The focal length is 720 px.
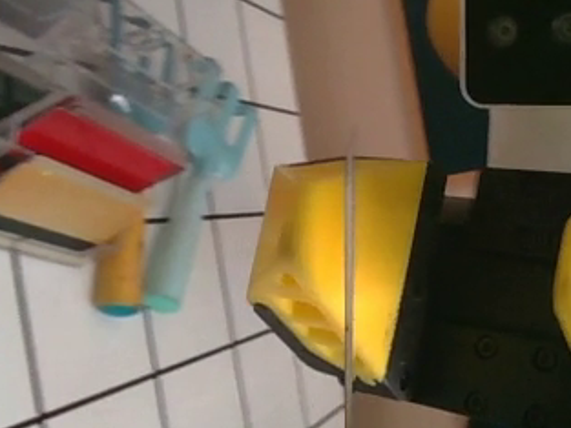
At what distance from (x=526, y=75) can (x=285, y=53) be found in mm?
568

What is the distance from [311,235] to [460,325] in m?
0.07

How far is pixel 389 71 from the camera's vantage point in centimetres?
76.4

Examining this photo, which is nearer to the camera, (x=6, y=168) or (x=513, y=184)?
(x=513, y=184)

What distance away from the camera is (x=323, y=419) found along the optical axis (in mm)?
678

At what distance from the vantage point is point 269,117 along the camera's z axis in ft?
2.23

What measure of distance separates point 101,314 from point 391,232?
0.30 meters

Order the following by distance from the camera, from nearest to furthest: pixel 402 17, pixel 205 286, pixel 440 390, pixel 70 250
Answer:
pixel 440 390 → pixel 70 250 → pixel 205 286 → pixel 402 17

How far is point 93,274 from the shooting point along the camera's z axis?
43.5cm

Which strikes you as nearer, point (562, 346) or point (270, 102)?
point (562, 346)

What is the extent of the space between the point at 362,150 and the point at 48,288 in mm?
444

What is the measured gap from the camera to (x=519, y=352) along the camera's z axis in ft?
0.60

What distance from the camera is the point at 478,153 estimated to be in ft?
2.38

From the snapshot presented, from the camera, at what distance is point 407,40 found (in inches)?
29.75

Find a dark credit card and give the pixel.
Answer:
(347, 306)

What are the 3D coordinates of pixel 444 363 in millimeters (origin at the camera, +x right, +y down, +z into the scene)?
(43, 40, 192)

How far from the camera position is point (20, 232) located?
14.75 inches

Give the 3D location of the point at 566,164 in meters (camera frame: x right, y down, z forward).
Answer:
(0.075, -0.013, 0.187)
